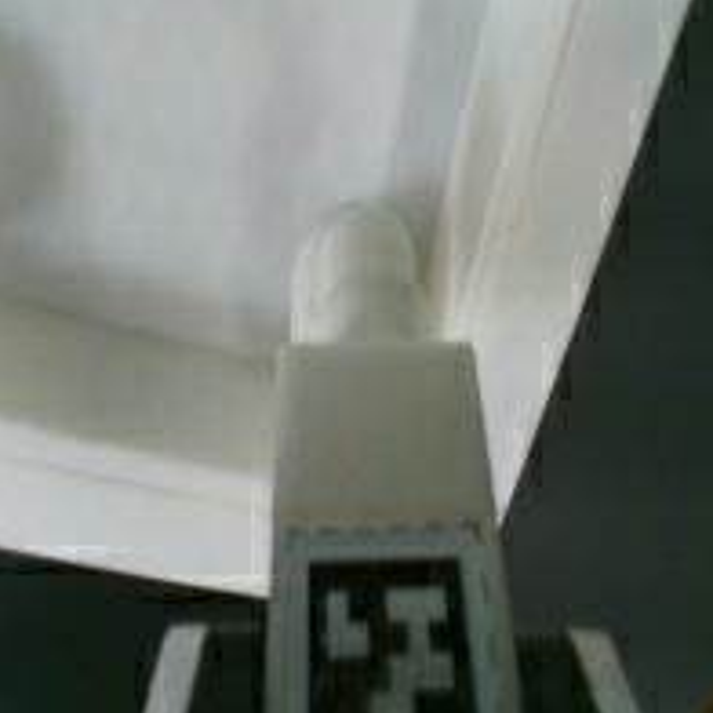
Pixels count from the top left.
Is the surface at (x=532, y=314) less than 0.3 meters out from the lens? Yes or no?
yes
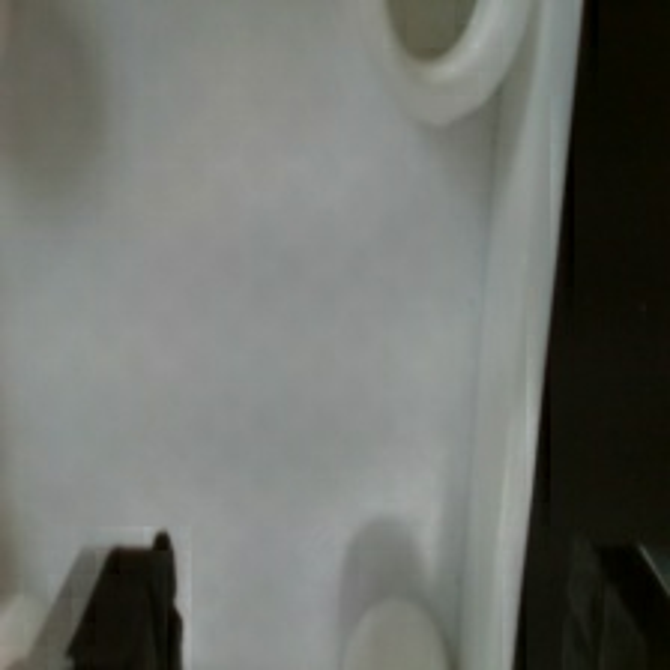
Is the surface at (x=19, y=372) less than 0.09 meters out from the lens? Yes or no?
no
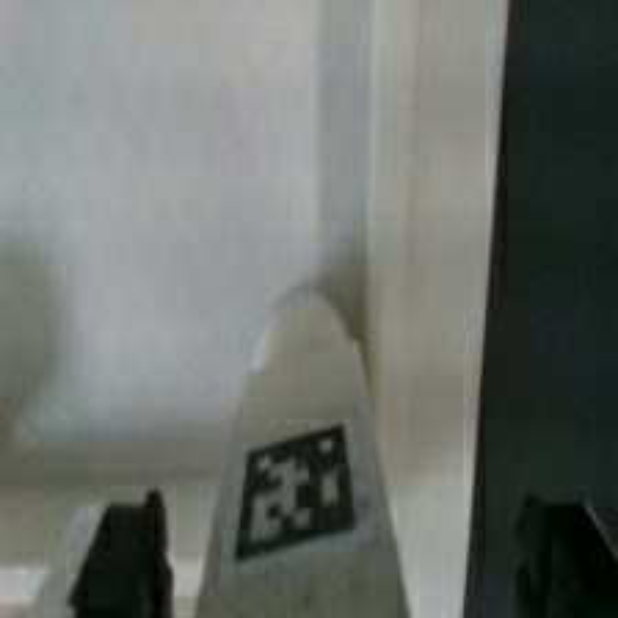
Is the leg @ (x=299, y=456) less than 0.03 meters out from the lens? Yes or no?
no
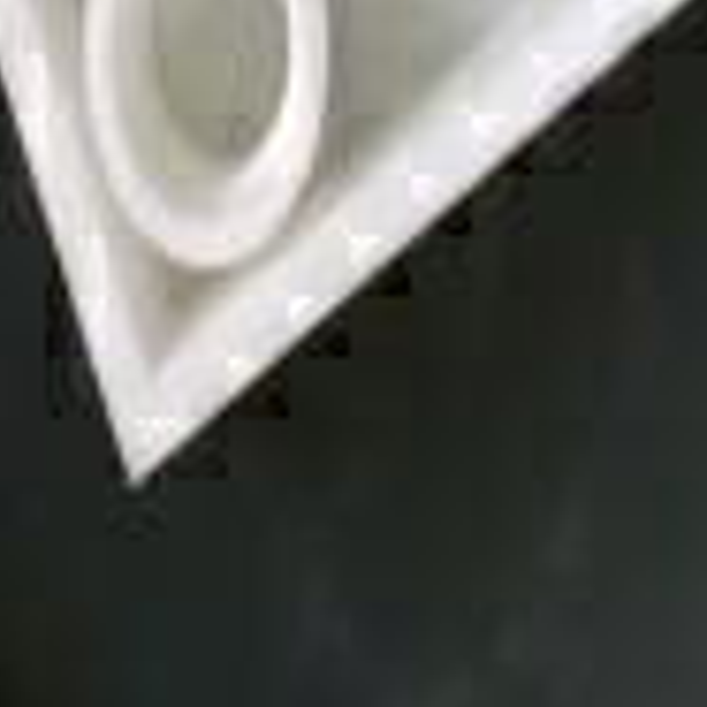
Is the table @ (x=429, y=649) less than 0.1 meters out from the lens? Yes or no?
no
